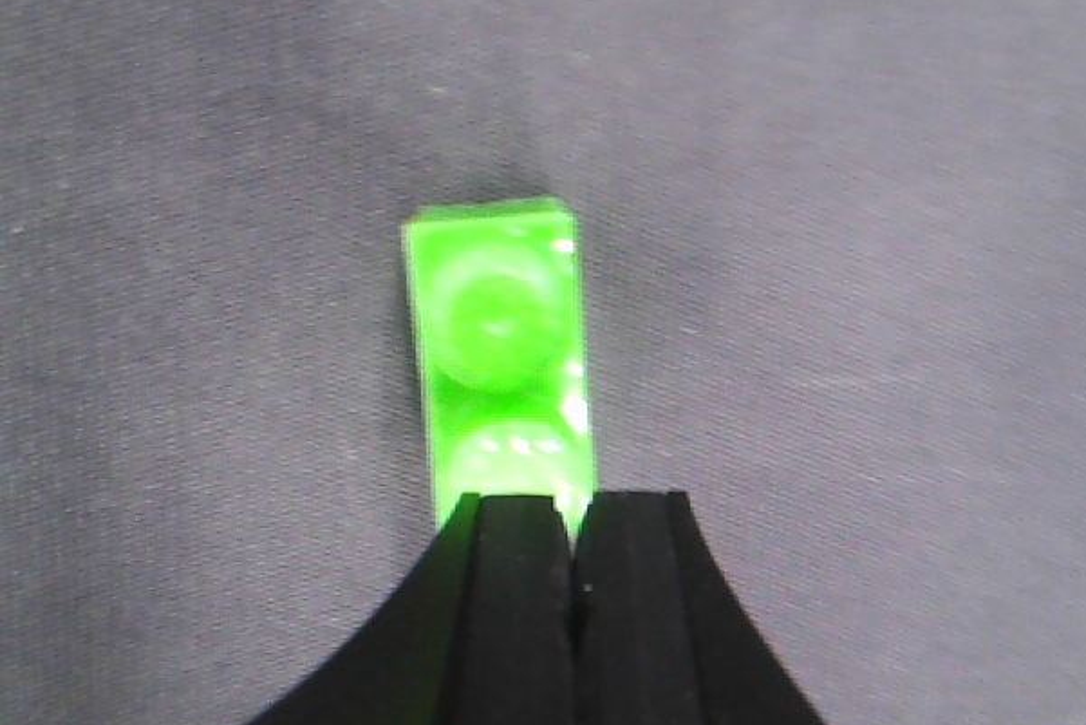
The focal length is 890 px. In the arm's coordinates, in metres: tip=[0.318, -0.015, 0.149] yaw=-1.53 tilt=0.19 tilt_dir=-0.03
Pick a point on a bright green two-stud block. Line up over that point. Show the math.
Bright green two-stud block: at (497, 340)
Spot straight below the gripper: (541, 361)
Error right in the picture ≈ -0.009 m
Error up in the picture ≈ 0.014 m
Picture right, in the arm's axes = (cos(yaw), sin(yaw)) = (cos(-1.53), sin(-1.53)) = (0.041, -0.999)
Picture up, in the arm's axes = (-sin(yaw), cos(yaw)) = (0.999, 0.041)
Move = error right * picture right + error up * picture up = -0.009 * (0.041, -0.999) + 0.014 * (0.999, 0.041) = (0.014, 0.010) m
Goal = tip + move = (0.318, -0.015) + (0.014, 0.010) = (0.332, -0.005) m
Length of the move = sqrt(0.014^2 + 0.010^2) = 0.017 m
Already lined up (within 0.02 m)? 0.017 < 0.02, so yes
